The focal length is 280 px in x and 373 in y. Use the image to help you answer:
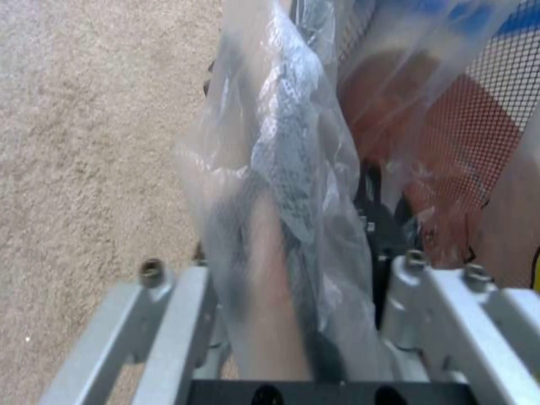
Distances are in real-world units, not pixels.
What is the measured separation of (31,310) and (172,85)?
23.8cm

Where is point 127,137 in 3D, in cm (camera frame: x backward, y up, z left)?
(-32.4, 5.8, 16.7)

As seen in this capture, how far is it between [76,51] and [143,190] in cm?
15.6

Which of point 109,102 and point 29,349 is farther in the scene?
point 109,102

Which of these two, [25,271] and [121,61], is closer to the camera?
[25,271]

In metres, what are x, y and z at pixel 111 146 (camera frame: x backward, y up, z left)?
(-0.319, 0.049, 0.184)

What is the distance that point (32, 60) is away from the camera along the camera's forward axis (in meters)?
0.322

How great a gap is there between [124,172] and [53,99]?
105 millimetres

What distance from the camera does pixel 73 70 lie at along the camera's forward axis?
0.327 m

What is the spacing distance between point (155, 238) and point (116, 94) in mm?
141

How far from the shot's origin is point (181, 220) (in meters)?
0.320

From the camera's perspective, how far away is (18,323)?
0.280m

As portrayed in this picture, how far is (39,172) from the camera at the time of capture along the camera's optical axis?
0.304 metres

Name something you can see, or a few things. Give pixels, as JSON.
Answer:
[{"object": "clear blue-printed liner", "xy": [293, 140]}]

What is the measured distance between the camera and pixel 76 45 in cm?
33.2

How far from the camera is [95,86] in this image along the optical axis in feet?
1.074

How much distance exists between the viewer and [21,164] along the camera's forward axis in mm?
303
